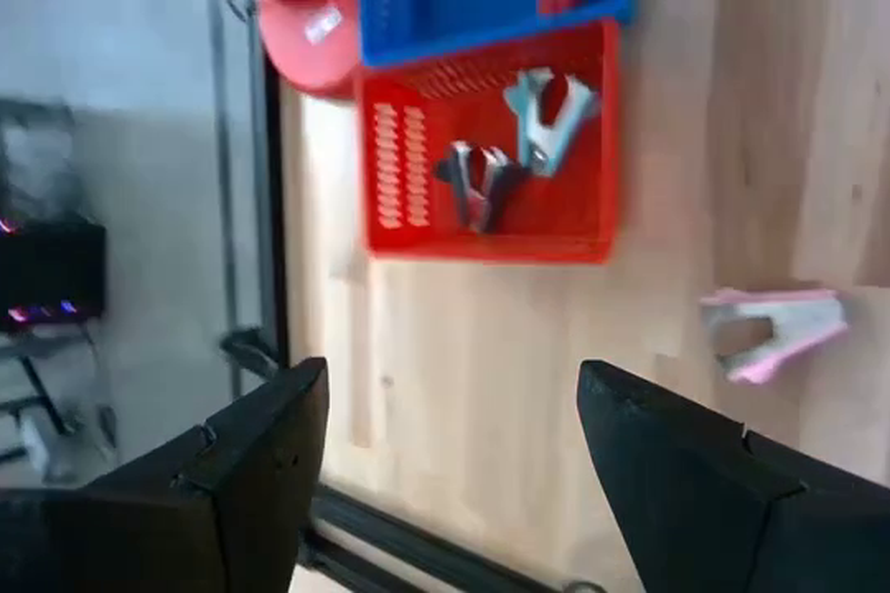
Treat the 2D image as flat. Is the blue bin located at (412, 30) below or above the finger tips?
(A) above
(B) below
(A)
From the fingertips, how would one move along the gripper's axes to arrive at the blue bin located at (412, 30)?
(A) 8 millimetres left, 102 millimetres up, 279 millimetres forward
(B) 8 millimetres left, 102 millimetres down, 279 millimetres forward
(A)
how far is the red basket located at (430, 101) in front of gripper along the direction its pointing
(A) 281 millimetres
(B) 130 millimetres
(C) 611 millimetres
(A)
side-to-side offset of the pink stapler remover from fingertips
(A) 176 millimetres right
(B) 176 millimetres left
(A)
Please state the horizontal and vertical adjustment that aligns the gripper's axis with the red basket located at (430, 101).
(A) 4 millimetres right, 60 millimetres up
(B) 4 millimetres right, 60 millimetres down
(A)
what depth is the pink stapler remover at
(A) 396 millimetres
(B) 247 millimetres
(B)
